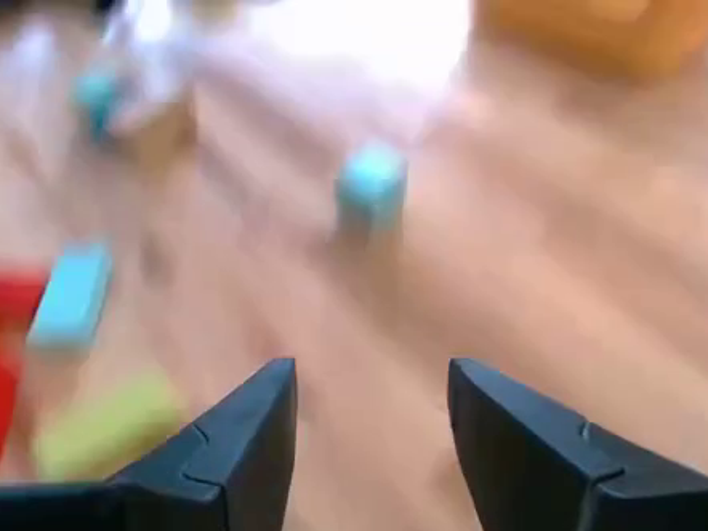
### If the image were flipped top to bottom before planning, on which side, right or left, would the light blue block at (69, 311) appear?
left

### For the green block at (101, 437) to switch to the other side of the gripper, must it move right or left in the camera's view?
right

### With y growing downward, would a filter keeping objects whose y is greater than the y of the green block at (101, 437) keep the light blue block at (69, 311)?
no

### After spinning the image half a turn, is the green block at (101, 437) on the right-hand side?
yes

